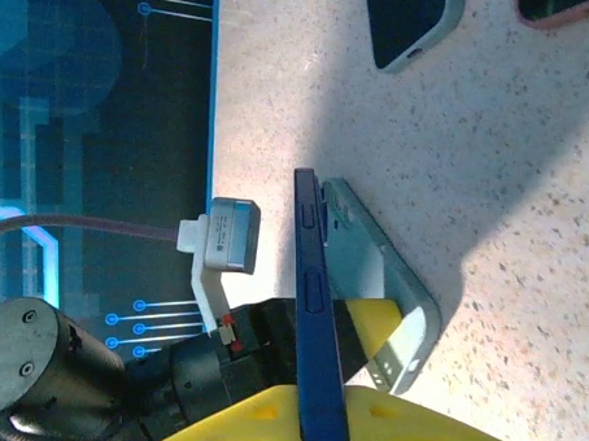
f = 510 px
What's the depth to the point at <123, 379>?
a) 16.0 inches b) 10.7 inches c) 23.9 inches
b

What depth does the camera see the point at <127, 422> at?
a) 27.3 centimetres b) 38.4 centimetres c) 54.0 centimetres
a

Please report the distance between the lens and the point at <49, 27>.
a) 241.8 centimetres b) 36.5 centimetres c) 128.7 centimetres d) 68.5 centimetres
d

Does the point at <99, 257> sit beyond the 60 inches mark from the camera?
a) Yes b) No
b

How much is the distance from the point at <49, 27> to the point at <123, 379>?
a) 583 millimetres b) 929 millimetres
a

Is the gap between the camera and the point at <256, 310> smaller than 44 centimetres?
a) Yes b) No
a

